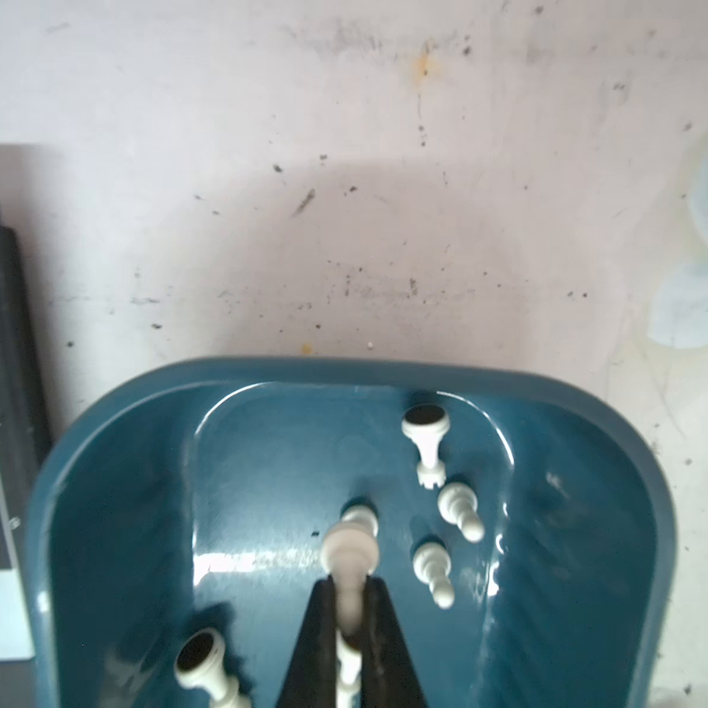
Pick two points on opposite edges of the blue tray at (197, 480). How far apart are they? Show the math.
Physical span: about 16.1 cm
Opposite edges: (27, 533), (674, 533)
Span in pixels = 674 - 27 = 647 px
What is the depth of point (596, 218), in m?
0.151
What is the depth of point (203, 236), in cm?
14.5
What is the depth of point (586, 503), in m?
0.126
